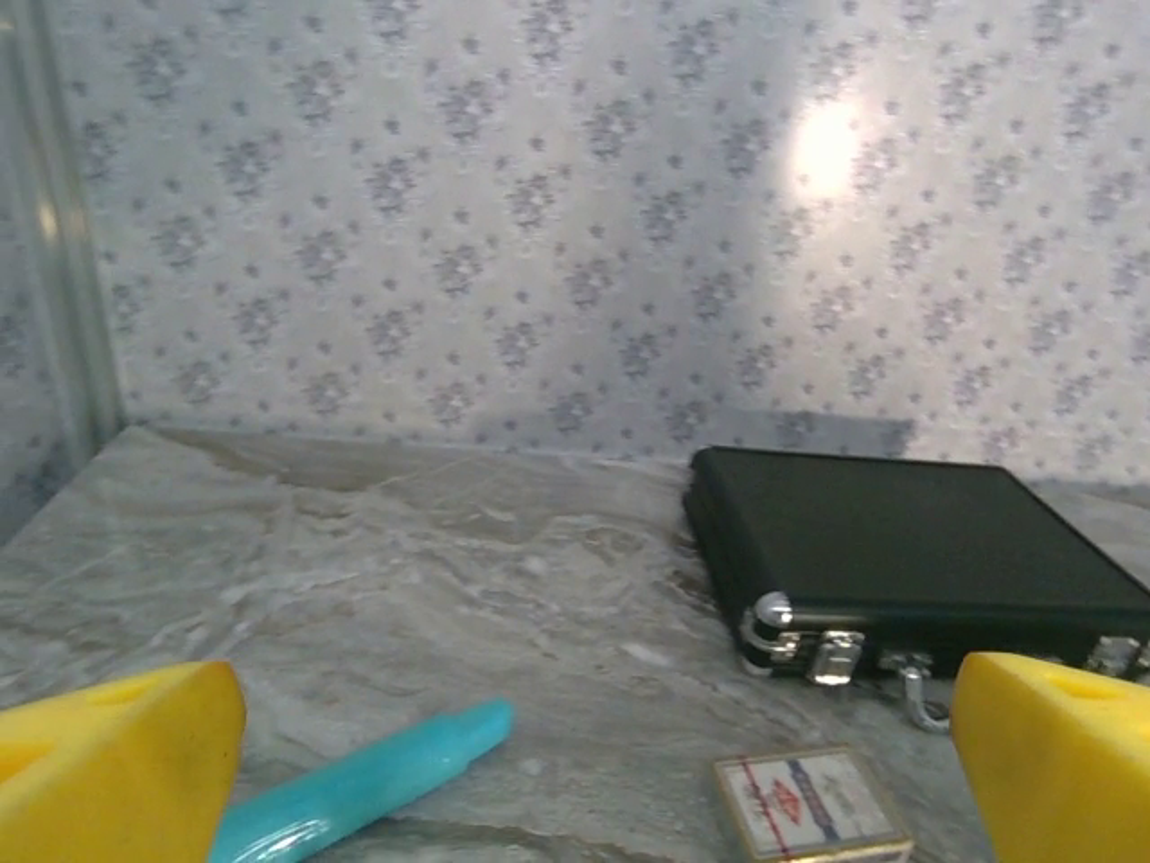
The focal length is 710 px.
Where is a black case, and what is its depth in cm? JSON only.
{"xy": [852, 565], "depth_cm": 46.6}
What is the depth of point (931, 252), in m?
0.646
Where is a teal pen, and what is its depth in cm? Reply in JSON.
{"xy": [284, 826], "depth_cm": 30.1}
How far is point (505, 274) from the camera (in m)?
0.624
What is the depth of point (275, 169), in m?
0.569
